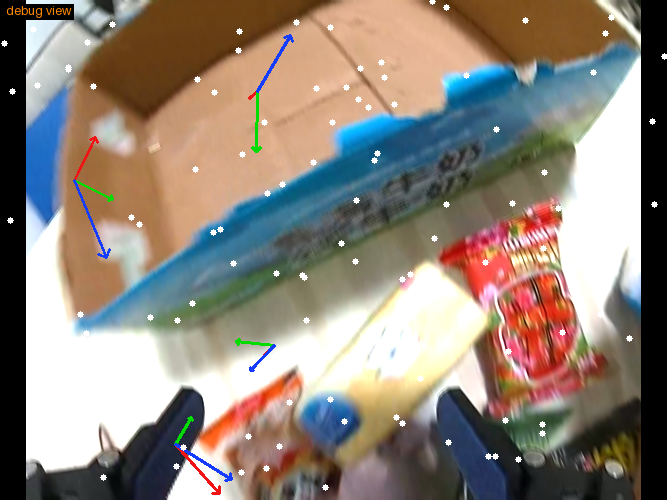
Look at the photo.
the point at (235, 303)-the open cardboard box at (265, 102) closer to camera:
The point at (235, 303).
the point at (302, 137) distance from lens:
212 mm.
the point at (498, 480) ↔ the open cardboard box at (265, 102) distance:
260 mm.
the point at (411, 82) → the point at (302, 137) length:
88 mm.
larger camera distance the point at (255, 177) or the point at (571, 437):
The point at (255, 177).
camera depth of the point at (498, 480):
55 mm.
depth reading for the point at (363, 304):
186 mm.
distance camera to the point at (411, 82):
201 mm.
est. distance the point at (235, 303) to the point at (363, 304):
79 mm.
